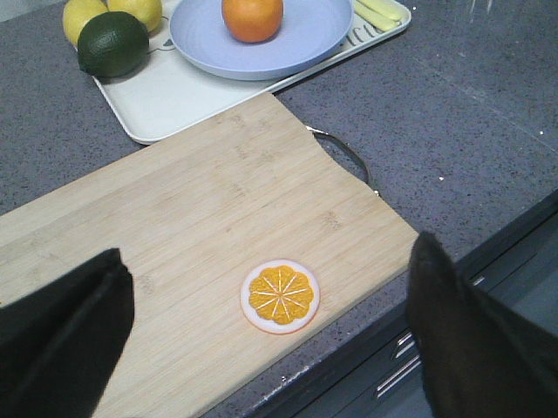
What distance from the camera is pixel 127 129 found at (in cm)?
44.6

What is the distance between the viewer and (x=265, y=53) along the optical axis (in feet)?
1.718

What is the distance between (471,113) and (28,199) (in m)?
0.444

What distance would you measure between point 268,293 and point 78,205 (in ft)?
0.634

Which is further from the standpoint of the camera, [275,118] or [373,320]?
[275,118]

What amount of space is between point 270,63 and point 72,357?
46.9 centimetres

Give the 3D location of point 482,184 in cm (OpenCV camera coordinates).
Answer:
(18.1, -0.5, 38.4)

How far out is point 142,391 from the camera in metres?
0.285

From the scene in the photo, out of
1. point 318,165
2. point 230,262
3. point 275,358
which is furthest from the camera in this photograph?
point 318,165

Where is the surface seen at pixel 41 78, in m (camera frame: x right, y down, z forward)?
(-0.292, -0.136, 0.529)

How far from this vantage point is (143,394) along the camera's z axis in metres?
0.284

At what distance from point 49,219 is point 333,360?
26.7 centimetres

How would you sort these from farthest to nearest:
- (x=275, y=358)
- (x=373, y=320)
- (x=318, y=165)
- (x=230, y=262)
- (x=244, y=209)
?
1. (x=318, y=165)
2. (x=244, y=209)
3. (x=230, y=262)
4. (x=373, y=320)
5. (x=275, y=358)

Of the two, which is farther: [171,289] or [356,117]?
[356,117]

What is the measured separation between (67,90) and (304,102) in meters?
0.283

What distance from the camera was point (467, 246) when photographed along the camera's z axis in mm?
348

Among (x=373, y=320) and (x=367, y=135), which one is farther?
(x=367, y=135)

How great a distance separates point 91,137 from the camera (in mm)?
458

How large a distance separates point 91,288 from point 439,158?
1.226ft

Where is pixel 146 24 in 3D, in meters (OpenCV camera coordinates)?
(-0.166, -0.205, 0.536)

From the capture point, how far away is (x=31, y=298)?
0.077 meters

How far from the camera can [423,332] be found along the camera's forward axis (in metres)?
0.097

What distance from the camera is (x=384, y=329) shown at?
35.1 centimetres
